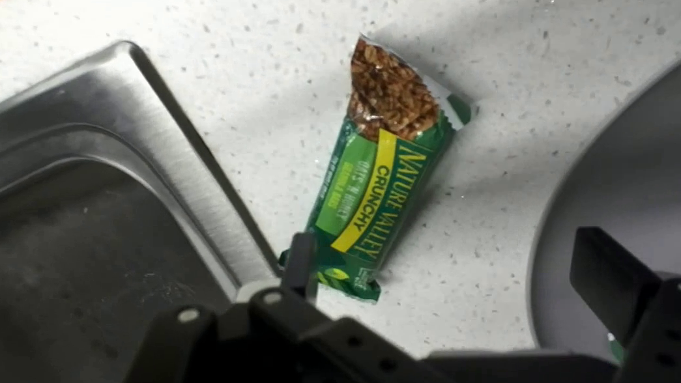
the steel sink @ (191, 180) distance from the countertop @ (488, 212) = 16 centimeters
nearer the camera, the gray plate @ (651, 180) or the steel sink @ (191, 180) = the gray plate
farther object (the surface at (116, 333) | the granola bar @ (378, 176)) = the surface at (116, 333)
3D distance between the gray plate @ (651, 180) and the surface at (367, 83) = 13 centimeters
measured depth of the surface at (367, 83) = 20 centimeters
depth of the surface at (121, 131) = 25 centimeters
